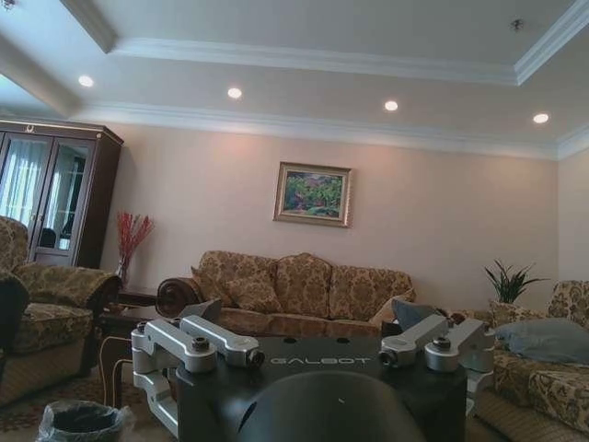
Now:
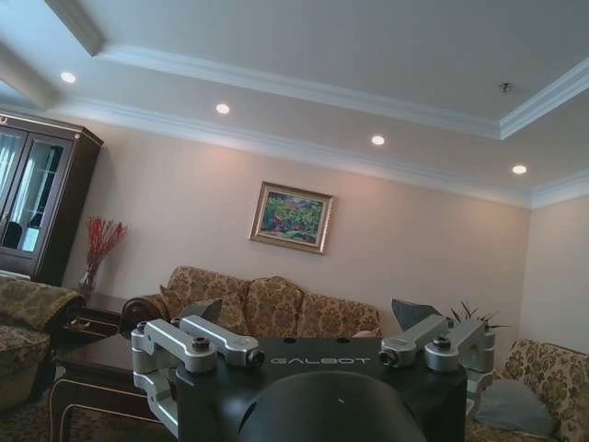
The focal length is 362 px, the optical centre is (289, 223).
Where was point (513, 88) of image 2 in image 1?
[525, 25]
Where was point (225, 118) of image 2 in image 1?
[237, 103]
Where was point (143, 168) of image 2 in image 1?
[163, 162]
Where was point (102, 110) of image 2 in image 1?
[120, 111]
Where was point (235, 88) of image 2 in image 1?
[244, 68]
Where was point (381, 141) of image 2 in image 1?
[394, 106]
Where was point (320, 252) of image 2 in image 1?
[345, 226]
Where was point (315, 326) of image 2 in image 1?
[347, 296]
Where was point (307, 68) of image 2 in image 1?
[313, 36]
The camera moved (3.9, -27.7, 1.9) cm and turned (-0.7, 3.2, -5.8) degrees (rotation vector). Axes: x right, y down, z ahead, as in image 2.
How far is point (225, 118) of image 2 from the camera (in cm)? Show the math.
Match in image 1: (237, 103)
Lens distortion: small
Without the rotation = (237, 103) rotated by (0.7, -3.2, 5.8) degrees = (229, 91)
Shift in y = 91 - 118 = -27 px
Pixels from centre = 91 - 223 = -132 px
Depth = (focal length × move down - pixels from centre × move ahead) / shift = (362 × (-27.7) - (-132) × 1.9) / (-27) = (-10027.4 - (-250.8)) / (-27) = -9776.6 / (-27) = 362.1 cm
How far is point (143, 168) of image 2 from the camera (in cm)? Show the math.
Match in image 1: (163, 162)
Lens distortion: small
Without the rotation = (163, 162) rotated by (0.7, -3.2, 5.8) degrees = (147, 142)
Shift in y = 142 - 168 = -26 px
Pixels from centre = 142 - 223 = -81 px
Depth = (focal length × move down - pixels from centre × move ahead) / shift = (362 × (-27.7) - (-81) × 1.9) / (-26) = (-10027.4 - (-153.9)) / (-26) = -9873.5 / (-26) = 379.8 cm
